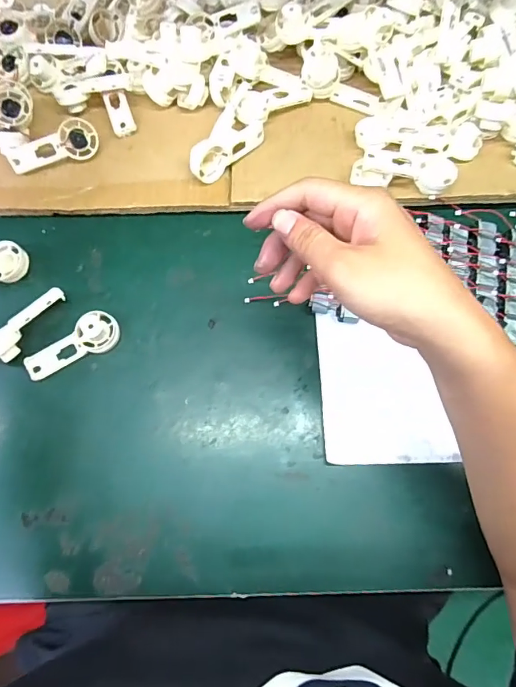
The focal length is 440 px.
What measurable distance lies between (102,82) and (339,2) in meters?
0.279

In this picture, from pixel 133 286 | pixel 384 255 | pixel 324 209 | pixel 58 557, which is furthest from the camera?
pixel 133 286

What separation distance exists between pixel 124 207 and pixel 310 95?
0.823ft

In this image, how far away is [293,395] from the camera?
0.426 m

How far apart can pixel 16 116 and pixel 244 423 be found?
0.405m

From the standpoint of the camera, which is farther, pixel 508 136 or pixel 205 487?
pixel 508 136

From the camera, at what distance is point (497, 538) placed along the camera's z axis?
0.330 metres

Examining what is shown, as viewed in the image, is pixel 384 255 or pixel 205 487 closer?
pixel 384 255

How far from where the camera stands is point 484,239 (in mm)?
458

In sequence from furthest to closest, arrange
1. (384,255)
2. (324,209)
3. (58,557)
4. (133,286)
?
(133,286), (58,557), (324,209), (384,255)

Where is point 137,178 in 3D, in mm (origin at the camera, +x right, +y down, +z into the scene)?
(-132, -180, 481)

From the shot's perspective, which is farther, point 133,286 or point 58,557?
point 133,286

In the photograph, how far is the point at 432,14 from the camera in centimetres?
48.5

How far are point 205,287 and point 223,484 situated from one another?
0.197 metres

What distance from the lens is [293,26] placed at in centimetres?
48.7

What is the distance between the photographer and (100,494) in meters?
0.401

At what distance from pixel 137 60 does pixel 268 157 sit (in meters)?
0.196

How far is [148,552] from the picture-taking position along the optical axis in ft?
1.263

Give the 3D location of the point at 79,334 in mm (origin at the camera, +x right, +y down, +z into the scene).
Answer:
(-171, -9, 423)

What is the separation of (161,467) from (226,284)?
0.627ft

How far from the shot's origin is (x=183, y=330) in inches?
17.53

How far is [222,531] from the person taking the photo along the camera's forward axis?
1.291ft

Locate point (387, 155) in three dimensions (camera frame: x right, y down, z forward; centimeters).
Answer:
(13.1, -19.1, 44.8)
